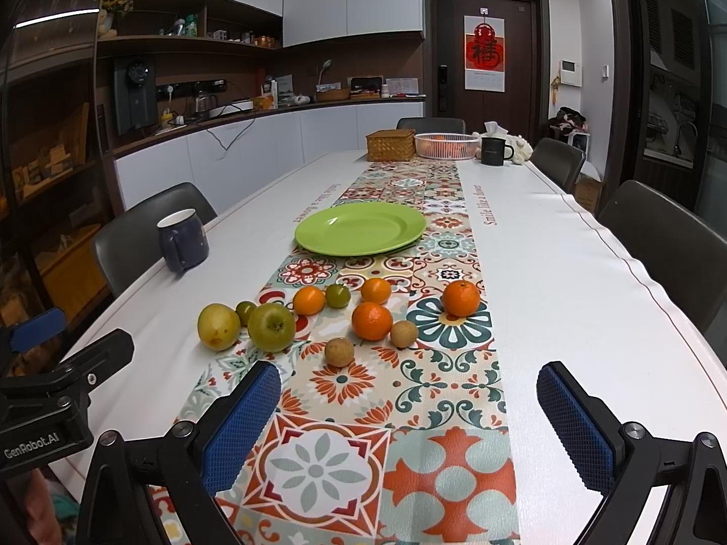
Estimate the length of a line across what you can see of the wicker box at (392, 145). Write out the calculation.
Physical size ≈ 16.6 cm
Opposite edges: (367, 145), (414, 145)
Apparent size = 414 - 367 = 47 px
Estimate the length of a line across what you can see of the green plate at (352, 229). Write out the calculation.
Physical size ≈ 21.3 cm
Opposite edges: (295, 234), (426, 223)
Apparent size = √((426 - 295)² + (234 - 223)²) = 131 px
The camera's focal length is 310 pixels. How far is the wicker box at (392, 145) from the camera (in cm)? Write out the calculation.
Depth = focal length × physical size / apparent size = 310 × 16.6 / 47 = 109.5 cm
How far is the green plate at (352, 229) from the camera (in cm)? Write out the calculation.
Depth = focal length × physical size / apparent size = 310 × 21.3 / 131 = 50.4 cm
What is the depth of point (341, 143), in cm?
204.2
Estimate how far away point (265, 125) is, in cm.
151.8
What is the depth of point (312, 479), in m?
0.175
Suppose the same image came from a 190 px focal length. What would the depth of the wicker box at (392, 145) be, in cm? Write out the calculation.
Depth = focal length × physical size / apparent size = 190 × 16.6 / 47 = 67.1 cm
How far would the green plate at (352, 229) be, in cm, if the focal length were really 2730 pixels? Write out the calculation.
Depth = focal length × physical size / apparent size = 2730 × 21.3 / 131 = 443.9 cm
